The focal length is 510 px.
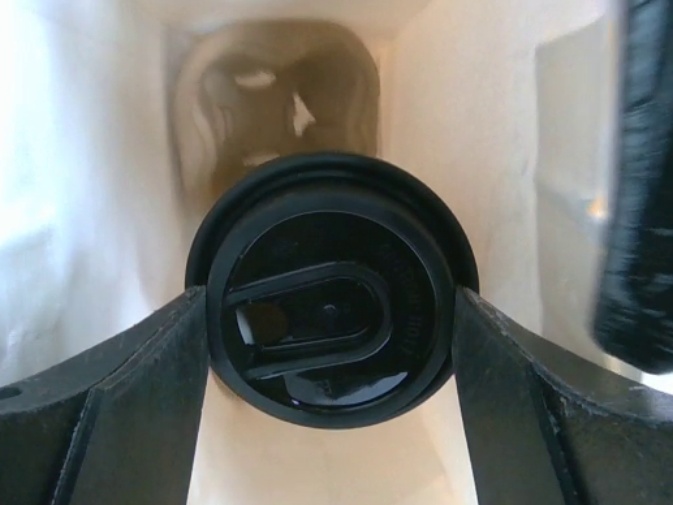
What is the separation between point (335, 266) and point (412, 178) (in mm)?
32

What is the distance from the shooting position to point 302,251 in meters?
0.139

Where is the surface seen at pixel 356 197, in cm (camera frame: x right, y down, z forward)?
(0.5, -1.4, 13.3)

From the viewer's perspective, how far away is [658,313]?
73mm

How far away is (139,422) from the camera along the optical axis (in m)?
0.087

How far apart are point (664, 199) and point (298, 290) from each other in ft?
0.305

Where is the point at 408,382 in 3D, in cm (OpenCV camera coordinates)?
(2.0, 3.6, 14.3)

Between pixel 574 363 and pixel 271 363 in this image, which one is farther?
pixel 271 363

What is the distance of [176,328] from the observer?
0.109m

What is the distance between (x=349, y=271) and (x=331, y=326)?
1.7cm

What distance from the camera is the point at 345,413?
146 millimetres

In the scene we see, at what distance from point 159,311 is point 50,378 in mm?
38

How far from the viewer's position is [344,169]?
5.46 inches

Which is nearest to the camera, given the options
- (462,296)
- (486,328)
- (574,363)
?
(574,363)

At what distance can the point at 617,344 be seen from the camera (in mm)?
83

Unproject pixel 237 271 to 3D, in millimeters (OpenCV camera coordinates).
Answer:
(-26, 5, 137)

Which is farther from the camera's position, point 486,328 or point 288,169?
point 288,169

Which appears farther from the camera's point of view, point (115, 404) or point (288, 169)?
point (288, 169)

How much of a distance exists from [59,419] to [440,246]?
0.335 ft

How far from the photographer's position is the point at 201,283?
0.139m

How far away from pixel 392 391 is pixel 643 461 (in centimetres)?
9.3

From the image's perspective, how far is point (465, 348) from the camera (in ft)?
0.405

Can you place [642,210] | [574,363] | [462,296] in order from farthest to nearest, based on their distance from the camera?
[462,296], [574,363], [642,210]
